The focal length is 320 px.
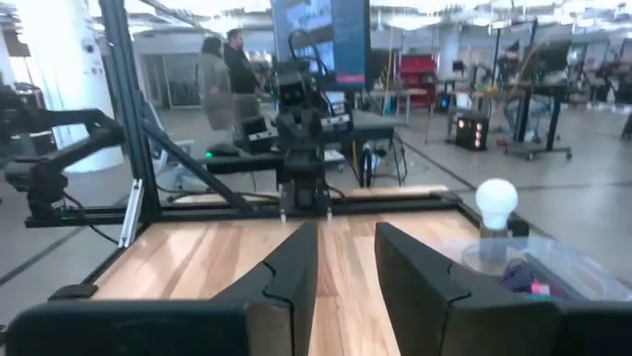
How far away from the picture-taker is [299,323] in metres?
0.067

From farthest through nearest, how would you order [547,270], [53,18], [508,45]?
[508,45]
[53,18]
[547,270]

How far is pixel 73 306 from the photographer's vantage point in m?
0.035

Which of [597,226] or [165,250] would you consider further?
[597,226]

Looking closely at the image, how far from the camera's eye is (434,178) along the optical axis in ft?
10.178

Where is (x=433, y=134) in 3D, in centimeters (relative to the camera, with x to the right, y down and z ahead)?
(166.3, -63.9, 454.5)

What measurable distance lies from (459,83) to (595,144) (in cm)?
192.4

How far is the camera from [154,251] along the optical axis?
607 millimetres

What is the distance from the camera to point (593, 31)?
4.438 metres

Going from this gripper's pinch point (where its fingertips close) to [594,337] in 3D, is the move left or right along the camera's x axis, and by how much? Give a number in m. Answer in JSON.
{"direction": "right", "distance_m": 0.021}

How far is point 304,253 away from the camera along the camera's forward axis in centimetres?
7.9

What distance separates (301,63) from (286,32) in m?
0.768

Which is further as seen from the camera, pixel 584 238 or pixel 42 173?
pixel 584 238

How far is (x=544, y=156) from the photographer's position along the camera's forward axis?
12.282ft

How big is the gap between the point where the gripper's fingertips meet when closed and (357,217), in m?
0.623

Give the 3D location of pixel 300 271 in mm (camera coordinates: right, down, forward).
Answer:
(-3, 20, 70)

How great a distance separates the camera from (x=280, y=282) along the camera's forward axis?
0.212 ft

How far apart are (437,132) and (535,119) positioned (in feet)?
3.851

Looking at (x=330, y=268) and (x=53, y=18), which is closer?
(x=330, y=268)

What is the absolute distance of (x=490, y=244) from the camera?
468 millimetres

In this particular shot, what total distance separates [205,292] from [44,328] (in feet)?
1.636

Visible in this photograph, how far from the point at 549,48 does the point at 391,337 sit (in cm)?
418.1

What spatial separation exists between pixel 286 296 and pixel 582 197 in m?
3.384

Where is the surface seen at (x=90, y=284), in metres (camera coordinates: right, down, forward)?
(-0.355, 0.164, 0.500)

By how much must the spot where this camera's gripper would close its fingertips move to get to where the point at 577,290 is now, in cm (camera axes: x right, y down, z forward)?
(32.5, 12.2, 29.8)

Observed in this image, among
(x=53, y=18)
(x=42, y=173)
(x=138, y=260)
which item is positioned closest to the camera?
(x=138, y=260)

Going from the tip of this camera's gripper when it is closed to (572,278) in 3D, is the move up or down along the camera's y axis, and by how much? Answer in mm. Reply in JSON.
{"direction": "down", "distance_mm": 111}
